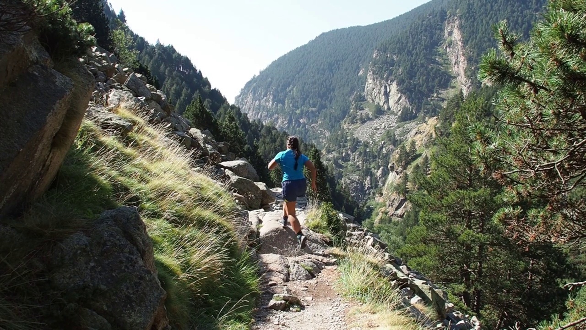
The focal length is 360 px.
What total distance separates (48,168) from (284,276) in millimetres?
3642

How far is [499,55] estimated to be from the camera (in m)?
5.04

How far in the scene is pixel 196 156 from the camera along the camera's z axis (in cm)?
1084

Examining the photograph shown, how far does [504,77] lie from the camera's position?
477cm

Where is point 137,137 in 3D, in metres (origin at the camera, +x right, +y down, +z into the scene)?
(-3.27, -0.58, 7.50)

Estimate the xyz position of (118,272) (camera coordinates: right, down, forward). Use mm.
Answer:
(-1439, 883, 2959)

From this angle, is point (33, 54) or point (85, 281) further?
point (33, 54)

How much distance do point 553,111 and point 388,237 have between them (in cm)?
6108

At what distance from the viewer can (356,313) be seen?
4844 mm

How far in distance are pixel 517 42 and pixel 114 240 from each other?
6.01 meters

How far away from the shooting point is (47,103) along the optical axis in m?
3.28

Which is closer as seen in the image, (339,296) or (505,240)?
(339,296)

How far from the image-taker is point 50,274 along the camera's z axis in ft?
8.75

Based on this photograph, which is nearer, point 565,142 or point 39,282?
point 39,282

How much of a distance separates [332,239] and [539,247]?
13.5 metres

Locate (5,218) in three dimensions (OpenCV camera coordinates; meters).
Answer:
(-2.41, 0.45, 3.00)

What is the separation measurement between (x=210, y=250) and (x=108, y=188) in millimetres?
1517

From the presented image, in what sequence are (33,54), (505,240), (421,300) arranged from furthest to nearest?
(505,240)
(421,300)
(33,54)

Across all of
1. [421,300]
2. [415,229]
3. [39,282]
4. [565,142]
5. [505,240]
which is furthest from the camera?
[415,229]

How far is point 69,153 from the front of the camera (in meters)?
4.70

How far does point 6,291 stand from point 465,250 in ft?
59.4

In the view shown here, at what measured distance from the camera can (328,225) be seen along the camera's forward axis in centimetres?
895

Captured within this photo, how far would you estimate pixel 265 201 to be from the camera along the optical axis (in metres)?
10.7
